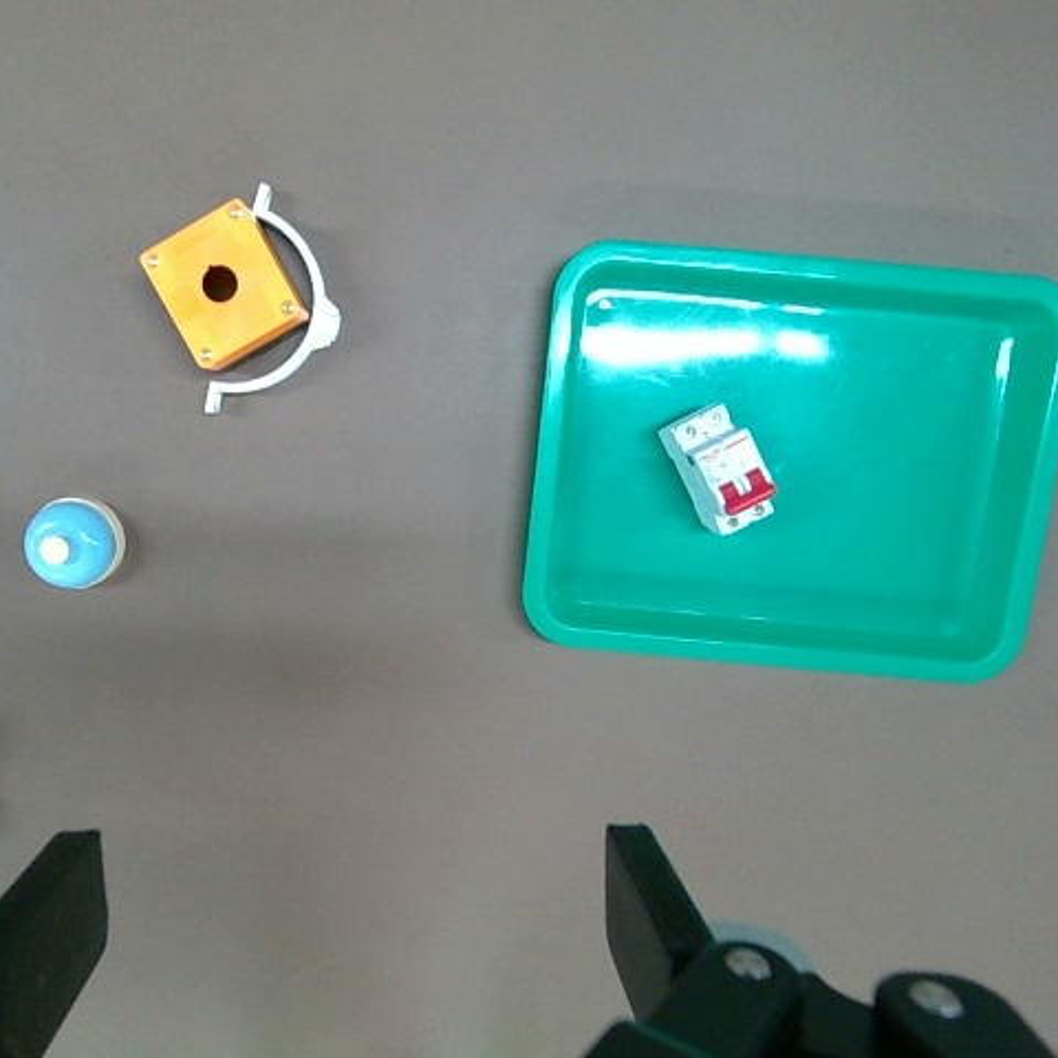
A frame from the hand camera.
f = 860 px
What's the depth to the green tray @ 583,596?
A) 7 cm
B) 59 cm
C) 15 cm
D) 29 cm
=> B
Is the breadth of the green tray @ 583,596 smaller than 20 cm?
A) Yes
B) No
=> B
